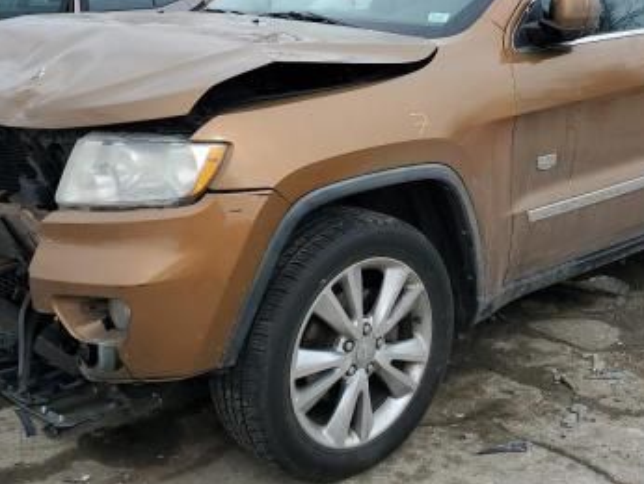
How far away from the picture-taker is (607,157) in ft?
12.3

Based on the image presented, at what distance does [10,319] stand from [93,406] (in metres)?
0.44

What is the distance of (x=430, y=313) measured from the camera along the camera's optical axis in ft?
10.5

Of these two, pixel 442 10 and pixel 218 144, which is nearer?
pixel 218 144

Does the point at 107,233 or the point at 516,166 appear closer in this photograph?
the point at 107,233

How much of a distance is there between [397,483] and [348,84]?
49.2 inches

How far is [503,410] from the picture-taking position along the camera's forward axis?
11.9 ft

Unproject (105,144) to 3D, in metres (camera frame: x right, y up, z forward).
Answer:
(-0.59, 0.27, 2.70)

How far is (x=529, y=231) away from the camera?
349 centimetres

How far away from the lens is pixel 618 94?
3711 millimetres

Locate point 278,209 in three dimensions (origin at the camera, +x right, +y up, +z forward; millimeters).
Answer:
(-119, 90, 2716)

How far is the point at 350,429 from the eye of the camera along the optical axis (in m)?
3.12

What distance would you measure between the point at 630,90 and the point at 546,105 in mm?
544

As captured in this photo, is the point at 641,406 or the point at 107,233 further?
the point at 641,406

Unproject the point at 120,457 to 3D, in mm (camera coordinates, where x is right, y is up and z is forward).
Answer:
(-659, -702, 3314)

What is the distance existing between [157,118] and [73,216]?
1.16ft

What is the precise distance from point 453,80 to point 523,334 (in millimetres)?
1591

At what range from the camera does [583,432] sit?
3.45 m

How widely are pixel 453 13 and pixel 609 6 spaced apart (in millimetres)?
814

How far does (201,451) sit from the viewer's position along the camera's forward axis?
11.0ft

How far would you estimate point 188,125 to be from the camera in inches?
107
